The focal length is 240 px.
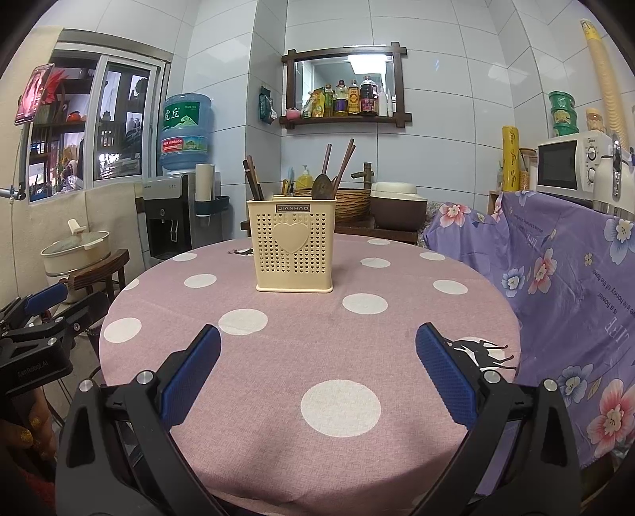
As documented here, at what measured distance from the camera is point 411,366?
0.764ft

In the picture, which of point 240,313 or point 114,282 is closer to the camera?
point 240,313

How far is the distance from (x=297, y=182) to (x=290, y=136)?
0.321m

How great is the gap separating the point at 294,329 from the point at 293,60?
162.1 centimetres

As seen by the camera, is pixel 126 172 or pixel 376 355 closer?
pixel 376 355

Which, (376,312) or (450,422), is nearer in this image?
(450,422)

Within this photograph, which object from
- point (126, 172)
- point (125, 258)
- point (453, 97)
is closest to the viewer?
point (125, 258)

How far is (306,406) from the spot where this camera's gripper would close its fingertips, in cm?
11.5

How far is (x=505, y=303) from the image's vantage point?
339 millimetres

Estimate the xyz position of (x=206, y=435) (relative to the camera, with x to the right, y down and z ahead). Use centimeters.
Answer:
(-9.2, 14.8, 14.5)

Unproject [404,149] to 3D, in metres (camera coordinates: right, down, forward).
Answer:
(0.490, -0.608, 1.231)

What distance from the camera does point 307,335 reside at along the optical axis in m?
0.296

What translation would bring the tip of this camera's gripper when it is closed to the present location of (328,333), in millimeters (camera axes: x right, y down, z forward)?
(12, 62, 173)

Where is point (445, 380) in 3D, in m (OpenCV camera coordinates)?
(0.049, 0.048, 0.075)

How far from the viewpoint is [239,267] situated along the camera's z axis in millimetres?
529

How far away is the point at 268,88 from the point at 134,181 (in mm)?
902

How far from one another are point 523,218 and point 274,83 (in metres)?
1.519

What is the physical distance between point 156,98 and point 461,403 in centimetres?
159.5

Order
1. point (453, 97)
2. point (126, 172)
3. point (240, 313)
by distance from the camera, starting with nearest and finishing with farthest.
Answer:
point (240, 313)
point (126, 172)
point (453, 97)

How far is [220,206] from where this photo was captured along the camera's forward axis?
3.467 ft

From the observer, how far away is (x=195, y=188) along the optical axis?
38.18 inches

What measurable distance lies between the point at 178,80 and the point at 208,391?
1.630 m

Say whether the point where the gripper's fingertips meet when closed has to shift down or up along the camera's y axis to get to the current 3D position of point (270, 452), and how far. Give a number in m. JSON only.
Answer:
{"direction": "down", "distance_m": 0.113}

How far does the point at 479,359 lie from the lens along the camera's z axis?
224mm

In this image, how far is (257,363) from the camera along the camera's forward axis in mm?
243

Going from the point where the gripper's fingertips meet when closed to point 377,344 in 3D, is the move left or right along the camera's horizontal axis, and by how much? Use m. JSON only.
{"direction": "right", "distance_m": 0.071}

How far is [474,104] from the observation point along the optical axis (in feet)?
3.312
